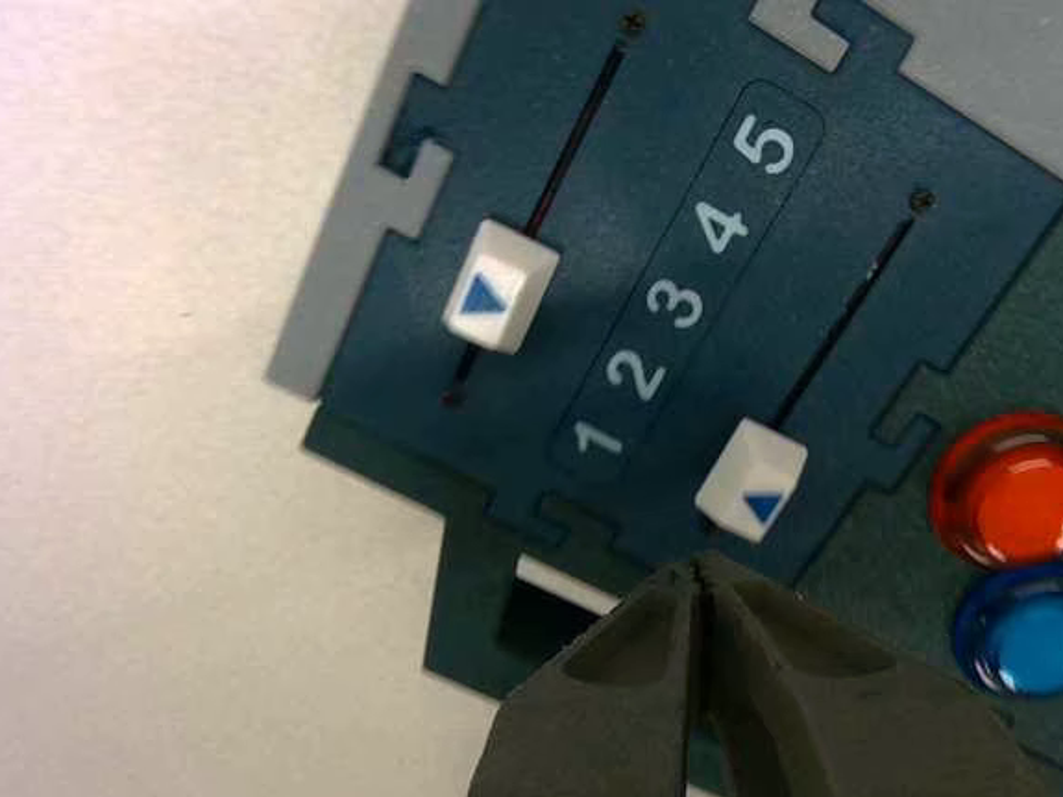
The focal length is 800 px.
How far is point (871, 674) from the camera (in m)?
0.087
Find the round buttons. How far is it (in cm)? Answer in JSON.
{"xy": [1017, 492], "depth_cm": 14.9}
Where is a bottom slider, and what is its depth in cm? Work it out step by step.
Pixel: (751, 476)
Opposite edges: (722, 530), (780, 435)
Apparent span = sqrt((780 - 722)^2 + (530 - 435)^2) = 111 px
Real span: about 2.0 cm
Distance from the camera = focal length * real span / apparent span = 800 * 2.0 / 111 = 14.4 cm
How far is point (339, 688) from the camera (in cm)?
28.7
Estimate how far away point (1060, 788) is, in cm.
18.6
